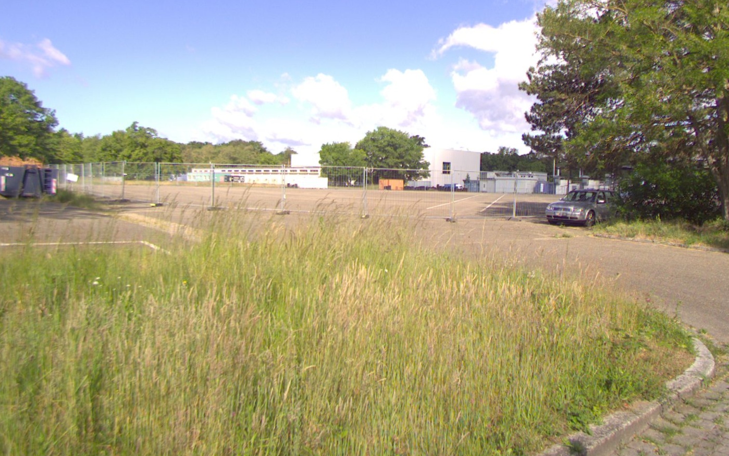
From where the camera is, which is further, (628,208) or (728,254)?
(628,208)

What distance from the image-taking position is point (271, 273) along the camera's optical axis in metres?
5.71

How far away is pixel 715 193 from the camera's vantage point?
16942mm

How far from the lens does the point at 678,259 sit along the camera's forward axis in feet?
35.8

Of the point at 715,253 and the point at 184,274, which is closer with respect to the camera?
the point at 184,274

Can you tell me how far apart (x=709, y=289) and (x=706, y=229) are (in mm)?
9756

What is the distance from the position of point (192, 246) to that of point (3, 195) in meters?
27.2

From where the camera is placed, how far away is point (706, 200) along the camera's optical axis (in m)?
16.8

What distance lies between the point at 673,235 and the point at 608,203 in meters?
3.56

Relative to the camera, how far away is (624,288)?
7.75m

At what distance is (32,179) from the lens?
1059 inches

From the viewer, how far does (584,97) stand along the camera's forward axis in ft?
75.2

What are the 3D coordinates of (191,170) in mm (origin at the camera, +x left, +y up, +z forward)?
(7744, 2497, 23509)

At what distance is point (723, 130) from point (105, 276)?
1744cm

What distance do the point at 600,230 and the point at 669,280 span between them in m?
8.99

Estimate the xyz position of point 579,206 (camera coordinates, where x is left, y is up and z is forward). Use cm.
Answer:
(-820, 81, 1934)

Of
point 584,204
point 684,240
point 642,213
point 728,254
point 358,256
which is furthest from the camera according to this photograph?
point 584,204

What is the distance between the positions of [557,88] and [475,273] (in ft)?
62.6

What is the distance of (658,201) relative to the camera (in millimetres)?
17509

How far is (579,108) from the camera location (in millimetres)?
25755

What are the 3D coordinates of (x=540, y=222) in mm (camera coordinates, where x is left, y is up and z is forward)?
(-7104, 229, 20508)

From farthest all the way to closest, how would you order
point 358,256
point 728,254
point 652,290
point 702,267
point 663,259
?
point 728,254, point 663,259, point 702,267, point 652,290, point 358,256

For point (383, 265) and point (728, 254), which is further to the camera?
point (728, 254)
